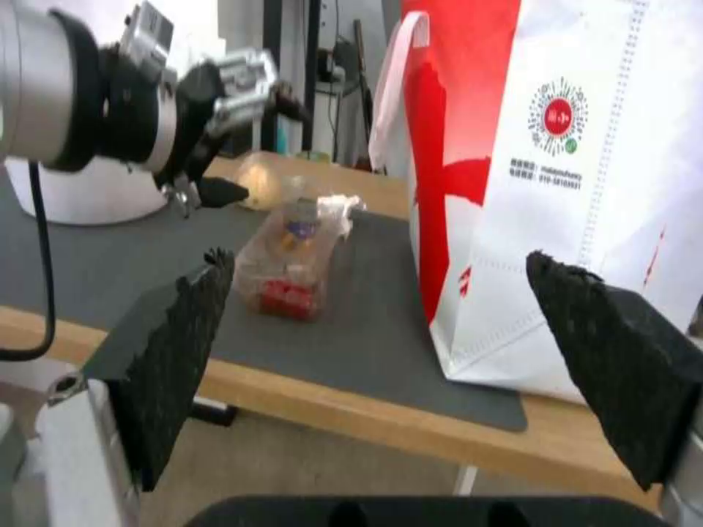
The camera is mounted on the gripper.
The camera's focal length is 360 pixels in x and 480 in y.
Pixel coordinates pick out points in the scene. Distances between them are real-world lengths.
From the spot at 560,289 to the spot at 663,214 it is 10.6 in.
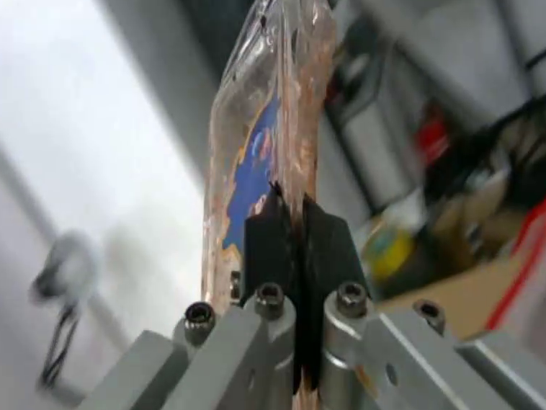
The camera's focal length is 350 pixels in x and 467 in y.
From the spot at 9,336 to the spot at 22,378 it is 4.7 in.
